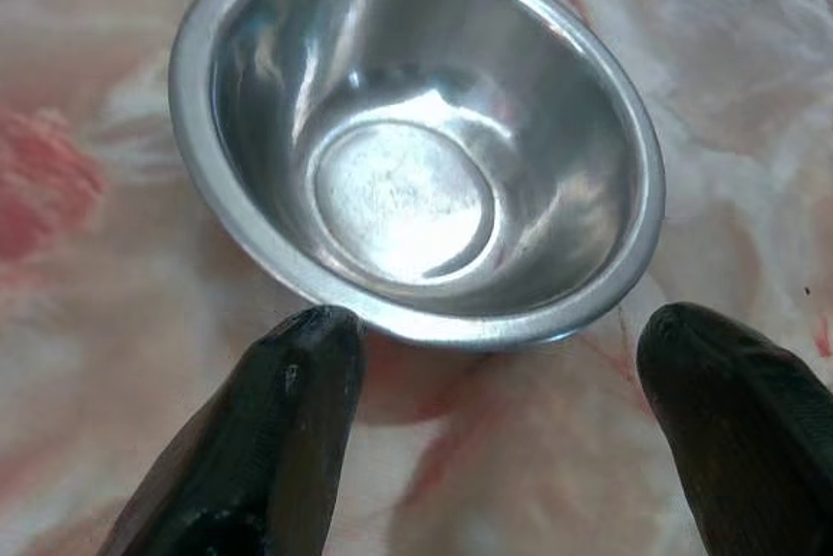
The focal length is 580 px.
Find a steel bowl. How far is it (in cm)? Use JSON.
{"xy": [417, 138], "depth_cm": 17.8}
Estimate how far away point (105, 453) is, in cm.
12.3
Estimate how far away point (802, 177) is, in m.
0.261
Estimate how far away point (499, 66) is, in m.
0.173
